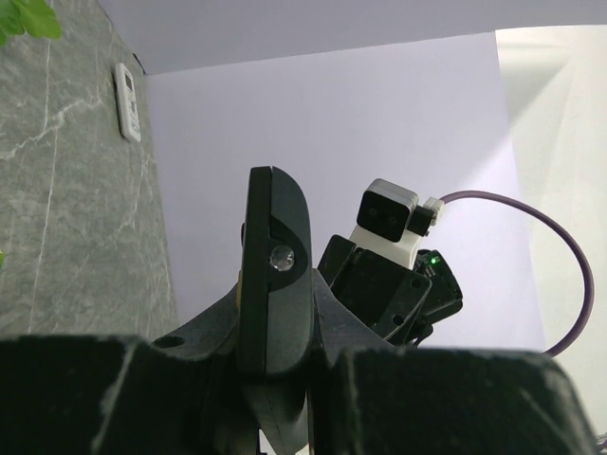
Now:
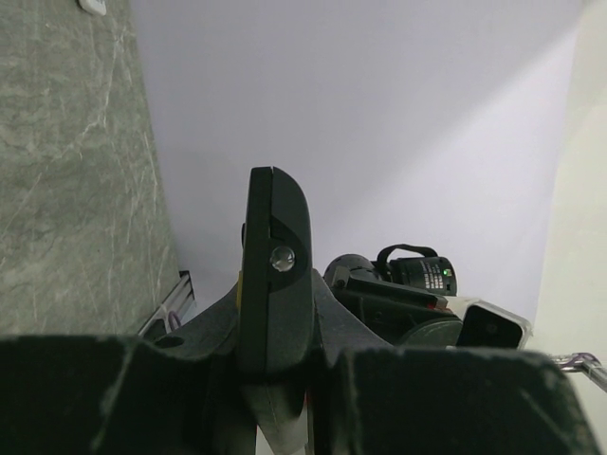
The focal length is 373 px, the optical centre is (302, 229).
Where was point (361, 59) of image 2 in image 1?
[346, 169]
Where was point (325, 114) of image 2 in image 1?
[320, 215]
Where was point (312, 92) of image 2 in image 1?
[307, 198]
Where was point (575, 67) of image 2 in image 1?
[518, 164]
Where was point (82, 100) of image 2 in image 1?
[120, 203]
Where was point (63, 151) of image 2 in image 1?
[104, 240]
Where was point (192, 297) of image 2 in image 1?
hidden
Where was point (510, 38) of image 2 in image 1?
[462, 145]
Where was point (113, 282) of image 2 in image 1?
hidden
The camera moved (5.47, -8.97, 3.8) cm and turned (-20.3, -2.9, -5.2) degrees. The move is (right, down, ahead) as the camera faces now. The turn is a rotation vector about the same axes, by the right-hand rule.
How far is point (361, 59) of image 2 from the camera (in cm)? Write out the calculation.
Same point in image 1: (346, 169)
Lens distortion: small
With the camera's turn undone = (346, 169) rotated by (20.3, 2.9, 5.2) degrees = (385, 24)
Shift in y = 24 − 59 = -35 px
Pixels from centre = 24 − 229 = -205 px
Depth = (focal length × move down − pixels from centre × move ahead) ÷ shift = (373 × (-8.97) − (-205) × 3.8) ÷ (-35) = (-3345.81 − (-779)) ÷ (-35) = -2566.81 ÷ (-35) = 73.3 cm
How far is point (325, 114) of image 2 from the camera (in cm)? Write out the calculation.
Same point in image 1: (320, 215)
Lens distortion: small
With the camera's turn undone = (320, 215) rotated by (20.3, 2.9, 5.2) degrees = (349, 78)
Shift in y = 78 − 114 = -36 px
Pixels from centre = 78 − 229 = -151 px
Depth = (focal length × move down − pixels from centre × move ahead) ÷ shift = (373 × (-8.97) − (-151) × 3.8) ÷ (-36) = (-3345.81 − (-573.8)) ÷ (-36) = -2772.01 ÷ (-36) = 77.0 cm
